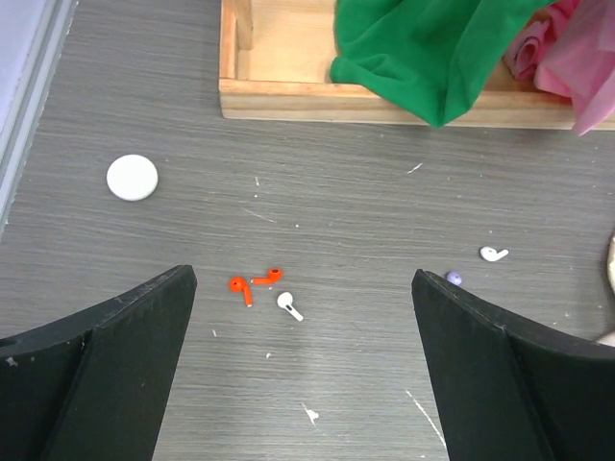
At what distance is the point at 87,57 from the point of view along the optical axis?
1.425ft

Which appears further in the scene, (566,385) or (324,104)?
(324,104)

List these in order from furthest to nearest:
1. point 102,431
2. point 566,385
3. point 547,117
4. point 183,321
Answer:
1. point 547,117
2. point 183,321
3. point 102,431
4. point 566,385

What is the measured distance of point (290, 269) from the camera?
39.3cm

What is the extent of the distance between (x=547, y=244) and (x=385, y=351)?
23.5 cm

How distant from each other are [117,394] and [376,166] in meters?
0.388

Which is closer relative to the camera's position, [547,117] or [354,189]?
[354,189]

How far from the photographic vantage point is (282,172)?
422 mm

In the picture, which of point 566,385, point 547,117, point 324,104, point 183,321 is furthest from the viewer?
point 547,117

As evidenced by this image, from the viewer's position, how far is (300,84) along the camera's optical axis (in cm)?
39.6

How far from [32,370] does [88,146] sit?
409 millimetres

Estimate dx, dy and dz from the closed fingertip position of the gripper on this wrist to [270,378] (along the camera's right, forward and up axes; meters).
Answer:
(-0.033, 0.211, -0.124)

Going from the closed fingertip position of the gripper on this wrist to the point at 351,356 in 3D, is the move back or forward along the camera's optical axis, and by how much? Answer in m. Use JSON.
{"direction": "forward", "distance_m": 0.226}

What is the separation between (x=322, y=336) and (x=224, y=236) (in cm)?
14.4

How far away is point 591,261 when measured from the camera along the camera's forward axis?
438mm

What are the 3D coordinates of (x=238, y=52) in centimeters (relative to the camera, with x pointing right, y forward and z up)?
(-8.2, 44.4, 21.3)

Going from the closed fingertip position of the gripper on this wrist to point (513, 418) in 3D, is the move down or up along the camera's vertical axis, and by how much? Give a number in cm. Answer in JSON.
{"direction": "down", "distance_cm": 2.2}

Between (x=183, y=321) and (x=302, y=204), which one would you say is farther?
(x=302, y=204)

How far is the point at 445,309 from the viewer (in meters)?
0.114

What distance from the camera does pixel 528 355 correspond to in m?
0.072

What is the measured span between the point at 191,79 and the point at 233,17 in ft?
0.278

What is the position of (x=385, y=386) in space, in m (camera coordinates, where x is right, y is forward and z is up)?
(0.077, 0.371, -0.153)

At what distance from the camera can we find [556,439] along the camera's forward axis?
6.8 centimetres

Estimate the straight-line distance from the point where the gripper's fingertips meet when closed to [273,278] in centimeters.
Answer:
23.6

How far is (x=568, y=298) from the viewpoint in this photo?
0.421m

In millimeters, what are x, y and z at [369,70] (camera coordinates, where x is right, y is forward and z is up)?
(70, 422, 182)

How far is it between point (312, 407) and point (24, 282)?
0.991ft
